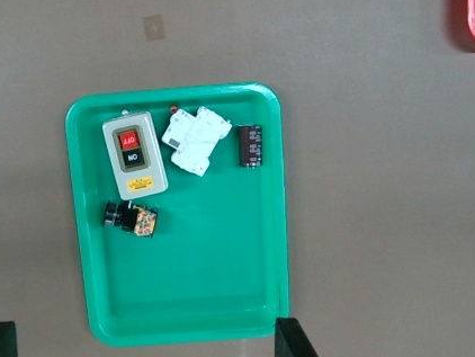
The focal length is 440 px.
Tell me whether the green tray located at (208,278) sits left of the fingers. no
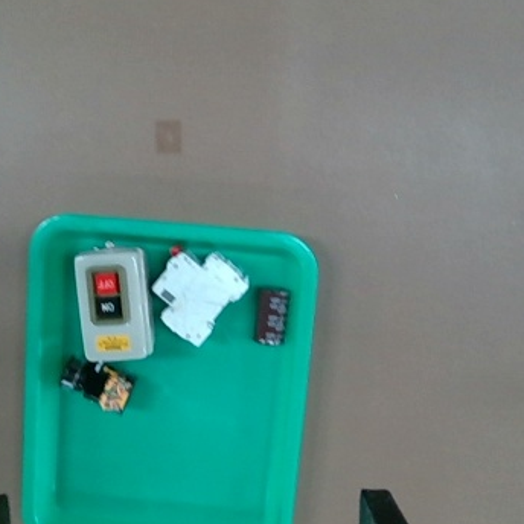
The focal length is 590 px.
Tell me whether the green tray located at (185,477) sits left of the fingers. yes
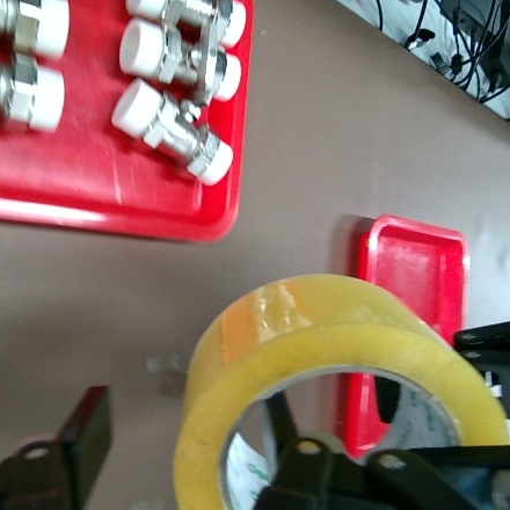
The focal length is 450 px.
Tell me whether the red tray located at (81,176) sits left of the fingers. yes
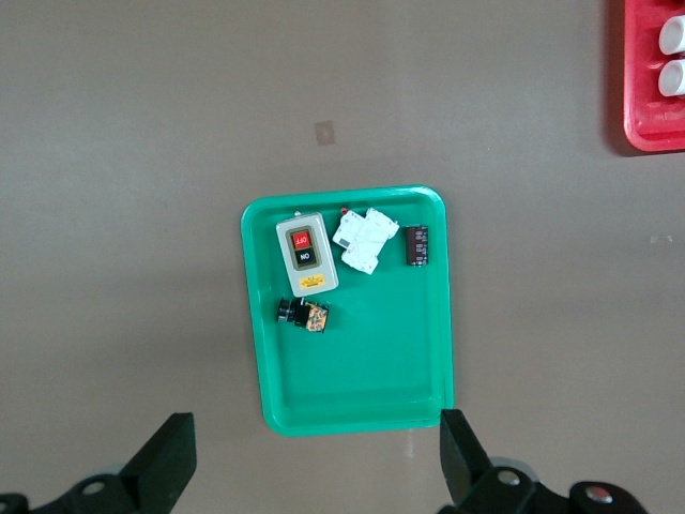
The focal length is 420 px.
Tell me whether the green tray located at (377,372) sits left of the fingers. no
